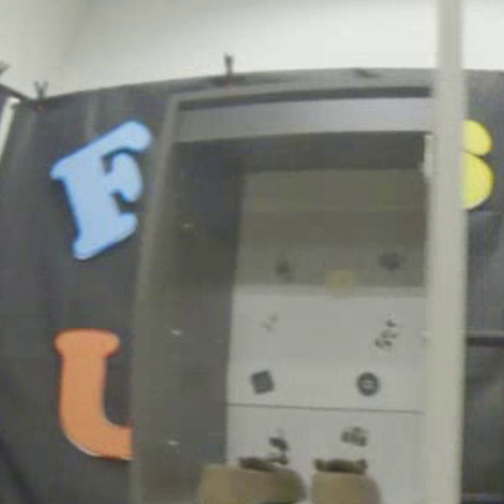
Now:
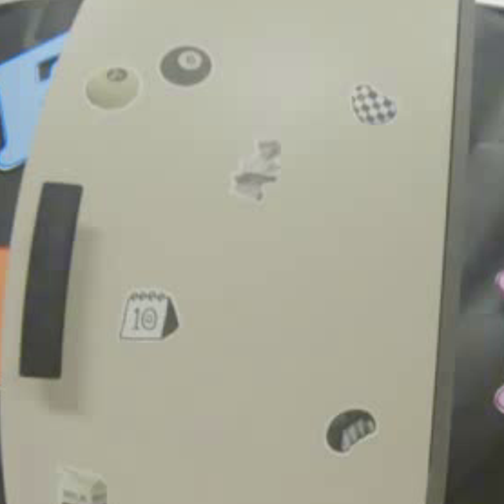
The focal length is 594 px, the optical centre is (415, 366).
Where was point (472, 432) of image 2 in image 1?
out of view
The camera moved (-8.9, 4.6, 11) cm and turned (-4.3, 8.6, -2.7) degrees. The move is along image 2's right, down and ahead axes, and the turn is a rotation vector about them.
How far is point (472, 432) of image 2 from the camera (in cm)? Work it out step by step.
Match in image 1: out of view, so can't triangulate
Estimated depth: about 111.0 cm
